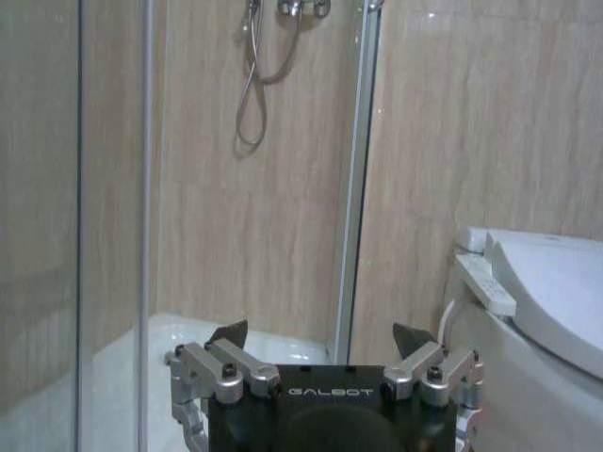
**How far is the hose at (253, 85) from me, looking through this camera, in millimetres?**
approx. 1284 mm

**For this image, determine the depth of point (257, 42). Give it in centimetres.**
approx. 127.3 cm

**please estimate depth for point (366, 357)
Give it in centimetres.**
approx. 132.2 cm

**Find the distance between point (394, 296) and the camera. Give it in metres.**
approx. 1.294 m

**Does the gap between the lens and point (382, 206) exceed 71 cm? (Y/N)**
Y

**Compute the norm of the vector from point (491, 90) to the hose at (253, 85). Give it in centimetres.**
approx. 95.3 cm

